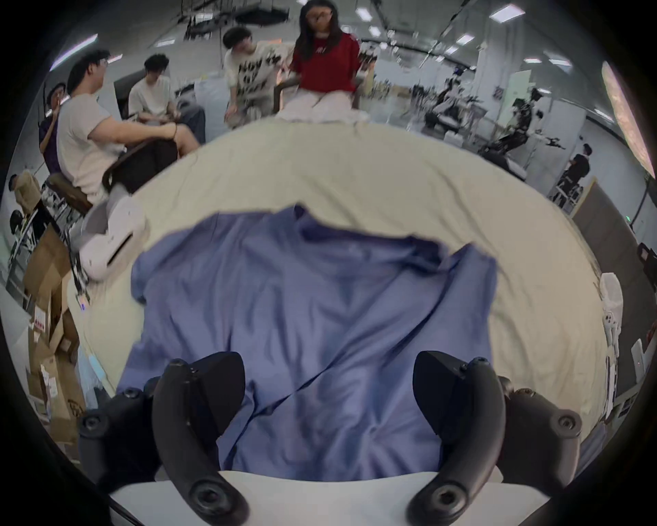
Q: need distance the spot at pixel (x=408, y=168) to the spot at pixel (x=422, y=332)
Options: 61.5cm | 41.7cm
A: 41.7cm
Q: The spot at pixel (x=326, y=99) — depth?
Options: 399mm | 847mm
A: 847mm
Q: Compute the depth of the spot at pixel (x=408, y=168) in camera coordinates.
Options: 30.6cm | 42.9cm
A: 42.9cm
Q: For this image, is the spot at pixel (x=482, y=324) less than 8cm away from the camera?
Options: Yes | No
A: No
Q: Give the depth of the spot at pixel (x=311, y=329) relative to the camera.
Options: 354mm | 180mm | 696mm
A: 180mm
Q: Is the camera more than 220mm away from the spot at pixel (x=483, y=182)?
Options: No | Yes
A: Yes
